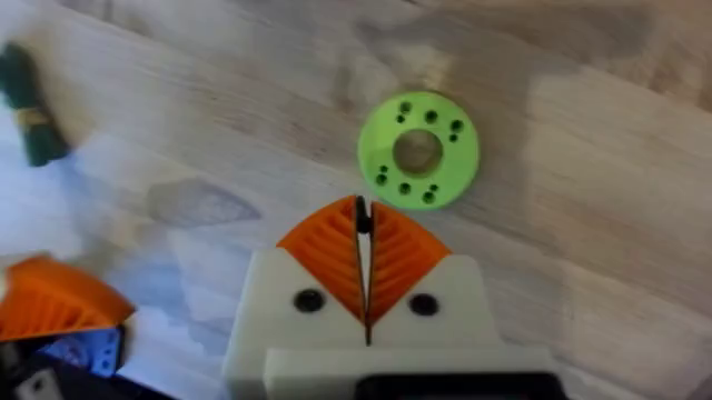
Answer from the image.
How wide does the bright green disc near <418, 110> measure?

I'd say 8.8 centimetres.

Depth estimate for the bright green disc near <418, 110>, please.

It's roughly 29.1 centimetres from the lens.

